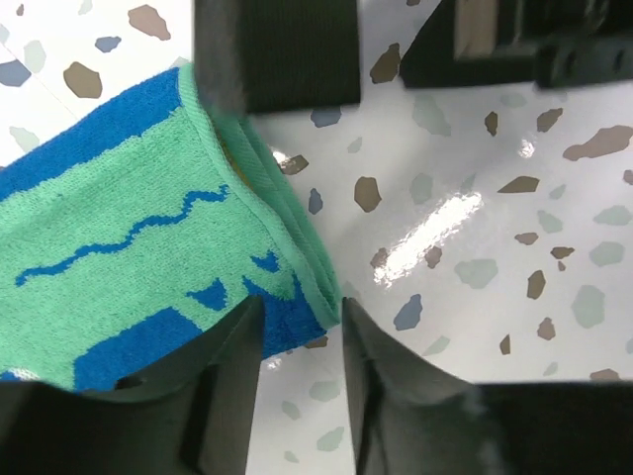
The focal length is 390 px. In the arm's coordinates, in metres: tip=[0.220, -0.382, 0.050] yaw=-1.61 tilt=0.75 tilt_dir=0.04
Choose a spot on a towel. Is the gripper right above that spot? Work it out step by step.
Towel: at (136, 237)
Where the gripper would land: (303, 299)
Error right in the image ≈ -0.074 m
Error up in the image ≈ 0.024 m
Image right, in the arm's axes = (cos(yaw), sin(yaw)) = (cos(-1.61), sin(-1.61)) = (-0.039, -0.999)
Image up, in the arm's axes = (-sin(yaw), cos(yaw)) = (0.999, -0.039)
Move = error right * image right + error up * image up = -0.074 * (-0.039, -0.999) + 0.024 * (0.999, -0.039) = (0.027, 0.073) m
New position = tip + move = (0.220, -0.382) + (0.027, 0.073) = (0.247, -0.309) m
Length of the move = sqrt(0.027^2 + 0.073^2) = 0.078 m
Lined up (within 0.02 m)? 0.078 >= 0.02, so no
